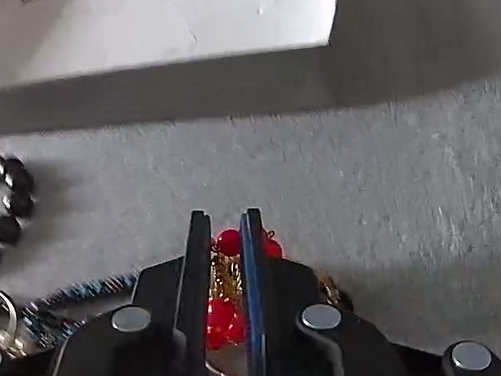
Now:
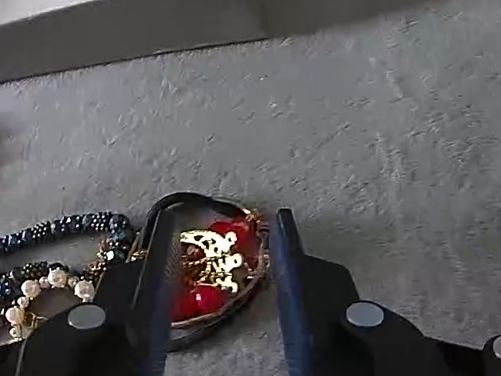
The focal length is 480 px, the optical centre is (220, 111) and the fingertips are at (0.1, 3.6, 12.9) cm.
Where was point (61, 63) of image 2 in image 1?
[126, 115]
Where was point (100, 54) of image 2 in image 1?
[167, 111]
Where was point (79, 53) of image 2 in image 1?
[145, 108]
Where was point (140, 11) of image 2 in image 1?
[215, 74]
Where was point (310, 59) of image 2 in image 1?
[376, 131]
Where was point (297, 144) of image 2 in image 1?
[365, 214]
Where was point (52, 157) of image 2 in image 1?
[121, 210]
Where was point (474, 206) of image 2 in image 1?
out of view
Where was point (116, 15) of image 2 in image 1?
[191, 77]
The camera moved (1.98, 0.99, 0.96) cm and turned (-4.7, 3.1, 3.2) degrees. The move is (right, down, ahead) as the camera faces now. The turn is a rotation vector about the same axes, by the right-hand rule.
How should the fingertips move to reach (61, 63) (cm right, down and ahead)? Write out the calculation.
Same point in image 1: (126, 115)
Lens distortion: too large to triangulate
Depth by eye ≈ 23.2 cm
Right of the camera ≈ -8.0 cm
Down from the camera ≈ -2.4 cm
From the fingertips = (right, down, depth) - fingertips = (-8.0, -2.4, 23.2) - (0.1, 3.6, 12.9) = (-8.1, -6.0, 10.3) cm
Would closing now pinch that exact spot? no
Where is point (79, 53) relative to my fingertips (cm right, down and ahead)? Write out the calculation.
Same point in image 1: (145, 108)
Lens distortion: too large to triangulate
Depth by eye ≈ 22.6 cm
Right of the camera ≈ -6.9 cm
Down from the camera ≈ -2.8 cm
From the fingertips = (right, down, depth) - fingertips = (-6.9, -2.8, 22.6) - (0.1, 3.6, 12.9) = (-7.0, -6.4, 9.7) cm
Would closing now pinch that exact spot? no
